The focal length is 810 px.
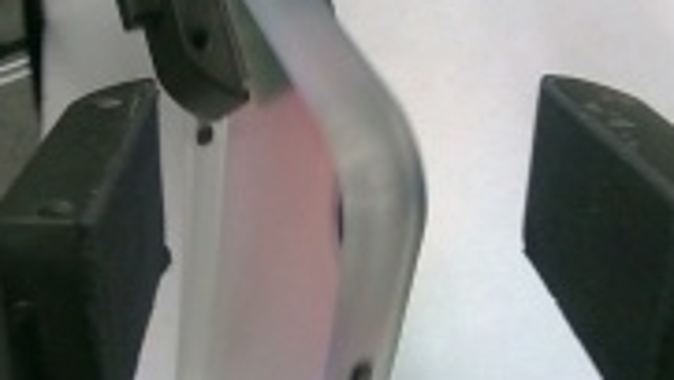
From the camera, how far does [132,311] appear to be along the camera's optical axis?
88 mm

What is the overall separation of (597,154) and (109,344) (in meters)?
0.056

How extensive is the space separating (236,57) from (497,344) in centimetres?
14.4

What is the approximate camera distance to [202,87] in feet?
0.451

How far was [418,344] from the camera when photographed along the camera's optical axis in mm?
255

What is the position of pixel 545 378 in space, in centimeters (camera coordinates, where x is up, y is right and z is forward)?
(-5.4, 6.0, 24.0)

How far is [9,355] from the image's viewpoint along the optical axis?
6.7 cm

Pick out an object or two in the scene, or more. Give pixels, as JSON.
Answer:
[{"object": "case", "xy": [303, 273]}]

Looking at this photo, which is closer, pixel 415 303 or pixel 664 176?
pixel 664 176

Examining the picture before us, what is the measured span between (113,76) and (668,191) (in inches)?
12.08

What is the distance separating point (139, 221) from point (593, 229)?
52mm

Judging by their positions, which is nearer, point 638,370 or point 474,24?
point 638,370

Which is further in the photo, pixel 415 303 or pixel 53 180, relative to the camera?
pixel 415 303

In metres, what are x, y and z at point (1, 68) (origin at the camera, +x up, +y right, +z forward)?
(0.209, -0.579, 1.357)

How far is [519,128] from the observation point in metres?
0.286

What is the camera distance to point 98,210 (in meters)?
0.074

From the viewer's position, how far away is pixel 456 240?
0.886ft

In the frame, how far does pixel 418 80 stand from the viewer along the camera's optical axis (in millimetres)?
308
